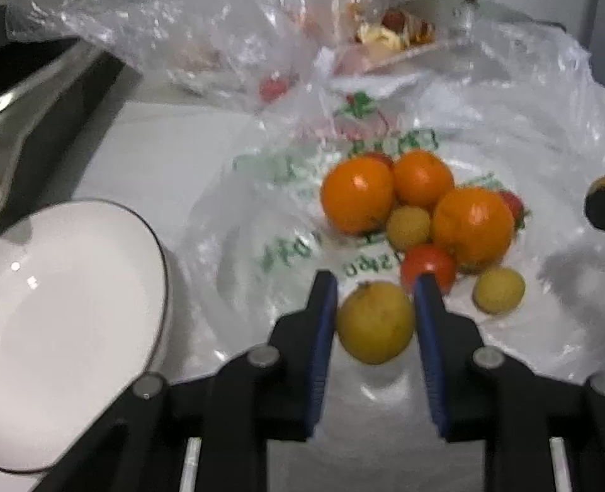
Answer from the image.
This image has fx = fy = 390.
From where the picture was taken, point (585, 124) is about 21 cm away.
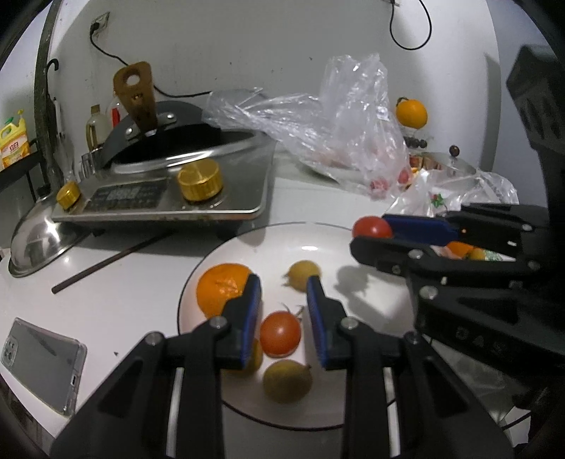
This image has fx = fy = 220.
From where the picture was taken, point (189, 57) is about 44 cm away.
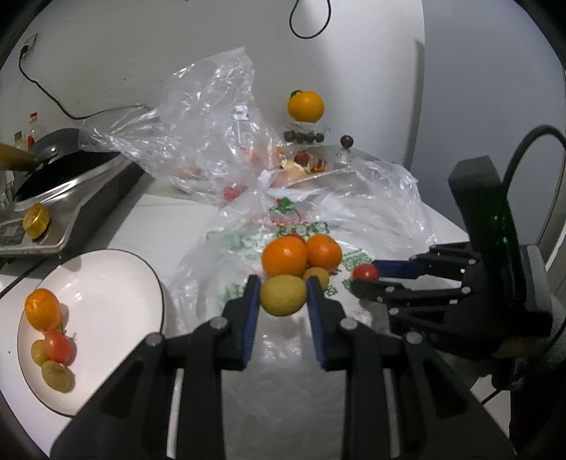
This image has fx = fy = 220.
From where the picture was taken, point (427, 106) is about 47 cm away.
